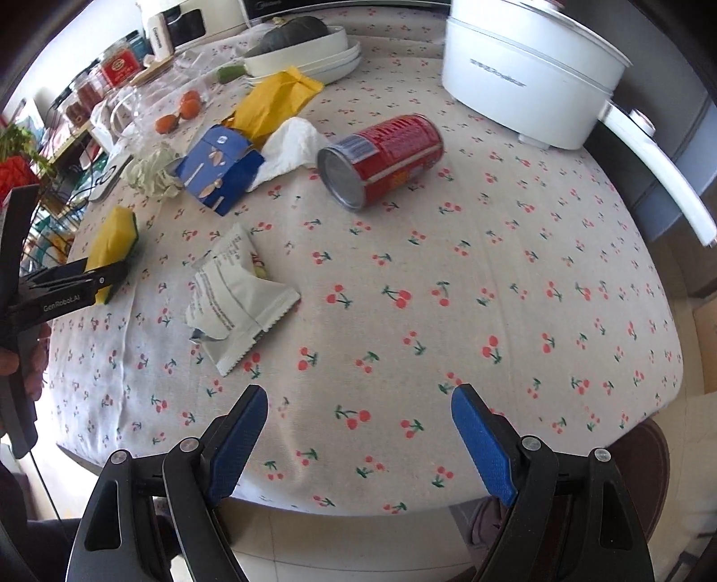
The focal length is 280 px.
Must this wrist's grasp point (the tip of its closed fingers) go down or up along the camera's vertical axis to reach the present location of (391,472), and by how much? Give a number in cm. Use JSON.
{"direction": "down", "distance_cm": 4.6}

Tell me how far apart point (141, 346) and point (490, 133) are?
15.87 inches

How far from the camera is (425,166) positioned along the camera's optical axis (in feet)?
0.581

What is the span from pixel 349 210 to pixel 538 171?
20.6 cm

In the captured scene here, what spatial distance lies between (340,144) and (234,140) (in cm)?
12.5

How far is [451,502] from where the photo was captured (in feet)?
0.398

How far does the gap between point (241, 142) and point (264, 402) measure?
22.0cm

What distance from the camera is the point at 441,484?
124 millimetres

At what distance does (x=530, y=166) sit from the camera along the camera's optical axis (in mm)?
214

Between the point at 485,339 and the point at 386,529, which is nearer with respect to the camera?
the point at 485,339

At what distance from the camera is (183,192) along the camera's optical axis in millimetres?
230

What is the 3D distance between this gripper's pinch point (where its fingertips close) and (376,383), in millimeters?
18

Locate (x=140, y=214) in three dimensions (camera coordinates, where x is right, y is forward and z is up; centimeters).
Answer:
(-25.4, 22.7, 11.6)

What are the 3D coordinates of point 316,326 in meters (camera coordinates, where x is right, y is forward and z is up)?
(-0.025, 0.159, -0.007)

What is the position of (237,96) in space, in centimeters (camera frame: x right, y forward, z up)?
(-18.6, 29.0, 33.2)

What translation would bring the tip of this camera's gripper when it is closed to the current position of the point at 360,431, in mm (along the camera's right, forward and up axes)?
(-1, 7, -25)

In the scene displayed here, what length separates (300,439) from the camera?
0.446 feet

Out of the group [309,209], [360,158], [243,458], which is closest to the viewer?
[243,458]

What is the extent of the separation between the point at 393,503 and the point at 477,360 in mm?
93

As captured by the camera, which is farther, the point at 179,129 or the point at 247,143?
the point at 179,129

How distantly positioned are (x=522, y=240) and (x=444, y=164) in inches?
3.75

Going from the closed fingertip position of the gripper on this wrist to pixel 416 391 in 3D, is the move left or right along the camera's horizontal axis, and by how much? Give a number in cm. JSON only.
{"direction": "right", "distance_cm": 2.9}

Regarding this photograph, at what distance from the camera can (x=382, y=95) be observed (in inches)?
10.19

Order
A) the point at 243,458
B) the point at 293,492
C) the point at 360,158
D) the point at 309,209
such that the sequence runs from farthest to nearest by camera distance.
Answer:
the point at 309,209 > the point at 360,158 > the point at 293,492 > the point at 243,458

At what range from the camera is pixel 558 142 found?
20.9 centimetres

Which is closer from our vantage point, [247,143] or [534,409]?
[534,409]

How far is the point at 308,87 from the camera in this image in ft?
0.610
